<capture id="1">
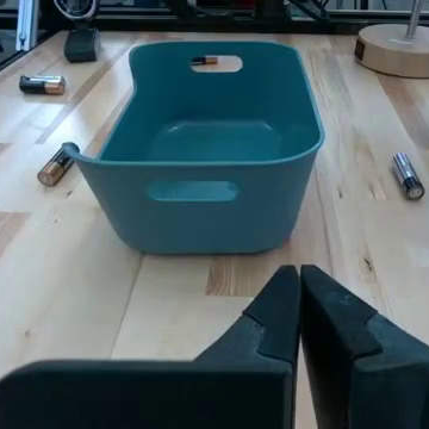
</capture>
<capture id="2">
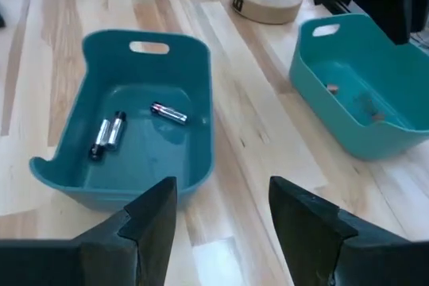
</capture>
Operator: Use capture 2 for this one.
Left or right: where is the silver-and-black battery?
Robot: left
